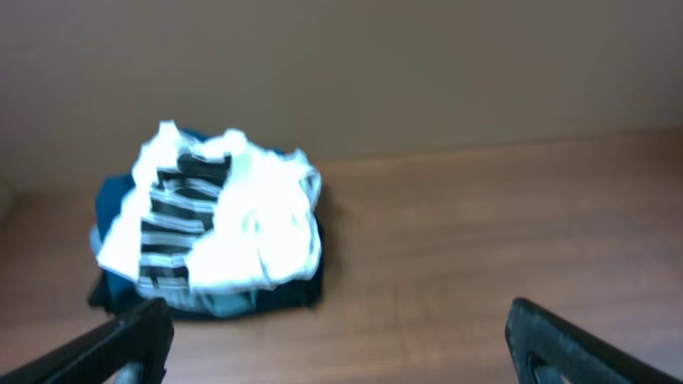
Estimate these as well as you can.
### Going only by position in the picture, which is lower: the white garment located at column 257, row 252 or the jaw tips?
The jaw tips.

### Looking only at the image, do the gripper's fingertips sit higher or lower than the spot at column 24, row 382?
Higher.

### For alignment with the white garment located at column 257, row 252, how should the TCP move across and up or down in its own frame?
3.8 in to the left, then 6.3 in down.

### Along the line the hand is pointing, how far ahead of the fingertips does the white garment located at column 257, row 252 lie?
9.9 in.

